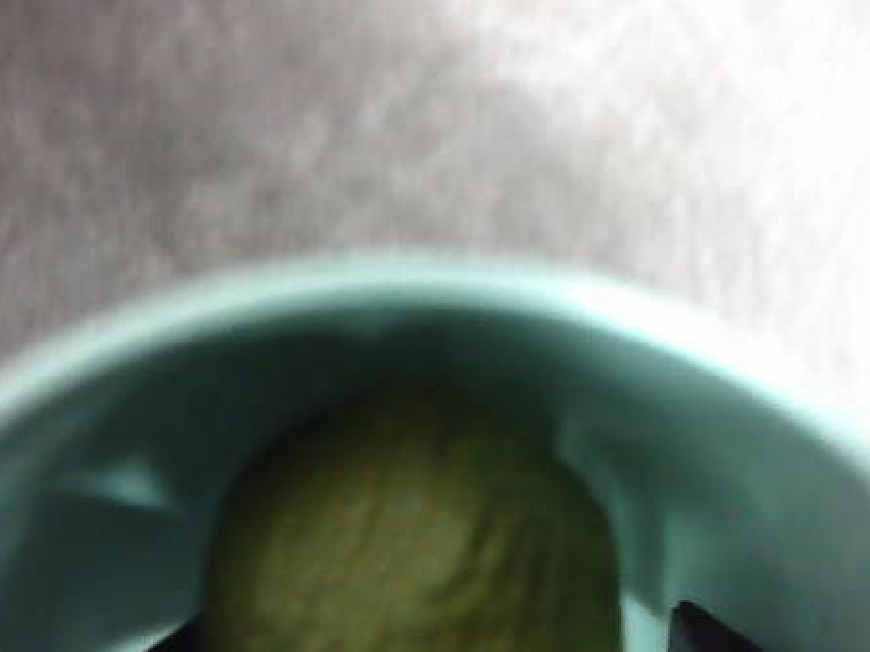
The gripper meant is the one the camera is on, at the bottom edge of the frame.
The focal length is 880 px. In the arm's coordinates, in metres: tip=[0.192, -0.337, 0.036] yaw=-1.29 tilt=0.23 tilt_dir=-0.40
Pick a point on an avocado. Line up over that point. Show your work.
Avocado: at (418, 633)
Going straight down, the gripper lands at: (458, 631)
Error right in the picture ≈ -0.009 m
Error up in the picture ≈ 0.015 m
Picture right, in the arm's axes = (cos(yaw), sin(yaw)) = (cos(-1.29), sin(-1.29)) = (0.277, -0.961)
Picture up, in the arm's axes = (-sin(yaw), cos(yaw)) = (0.961, 0.277)
Move = error right · picture right + error up · picture up = -0.009 · (0.277, -0.961) + 0.015 · (0.961, 0.277) = (0.012, 0.013) m
New position = tip + move = (0.192, -0.337) + (0.012, 0.013) = (0.204, -0.324) m
Length of the move = √(0.012² + 0.013²) = 0.018 m
Lined up to begin with (within 0.02 m)? 0.018 < 0.02, so yes
